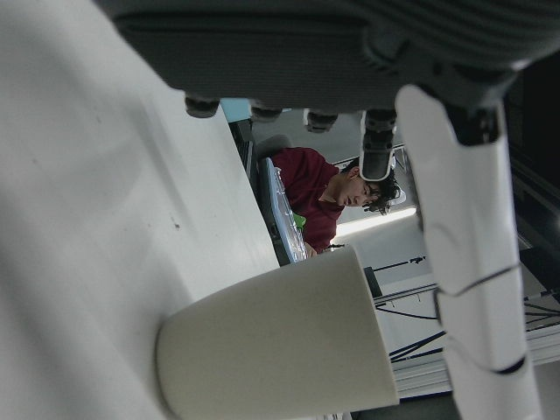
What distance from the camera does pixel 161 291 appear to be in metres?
0.219

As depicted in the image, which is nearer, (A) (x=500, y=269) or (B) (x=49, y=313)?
(A) (x=500, y=269)

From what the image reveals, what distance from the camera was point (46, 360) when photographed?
12.8cm

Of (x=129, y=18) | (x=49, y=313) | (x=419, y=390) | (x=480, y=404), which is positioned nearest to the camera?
(x=129, y=18)

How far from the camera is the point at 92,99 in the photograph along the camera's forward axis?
202 mm

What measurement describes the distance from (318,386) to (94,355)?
89 mm

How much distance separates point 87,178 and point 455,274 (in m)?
0.156

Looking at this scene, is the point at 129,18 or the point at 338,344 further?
the point at 338,344

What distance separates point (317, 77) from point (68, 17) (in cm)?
17.6

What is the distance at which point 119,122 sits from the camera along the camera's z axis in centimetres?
22.4

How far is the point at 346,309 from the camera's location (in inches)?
6.66

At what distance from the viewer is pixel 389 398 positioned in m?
0.169

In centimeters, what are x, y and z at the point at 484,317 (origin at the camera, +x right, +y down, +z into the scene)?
(4.2, 2.3, 8.3)

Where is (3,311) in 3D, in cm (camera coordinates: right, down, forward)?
(-8.1, 3.0, 11.7)

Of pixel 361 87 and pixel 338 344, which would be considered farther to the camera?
pixel 338 344

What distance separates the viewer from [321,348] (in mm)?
167

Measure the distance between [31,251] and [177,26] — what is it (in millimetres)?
100

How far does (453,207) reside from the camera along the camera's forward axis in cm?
7.9

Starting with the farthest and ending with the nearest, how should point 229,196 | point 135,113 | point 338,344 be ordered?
point 229,196
point 135,113
point 338,344

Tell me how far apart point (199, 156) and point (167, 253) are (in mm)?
148

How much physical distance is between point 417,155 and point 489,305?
0.034 m

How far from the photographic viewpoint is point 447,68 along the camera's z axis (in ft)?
0.228

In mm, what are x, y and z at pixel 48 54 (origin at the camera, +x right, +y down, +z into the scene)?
(-101, -66, 174)
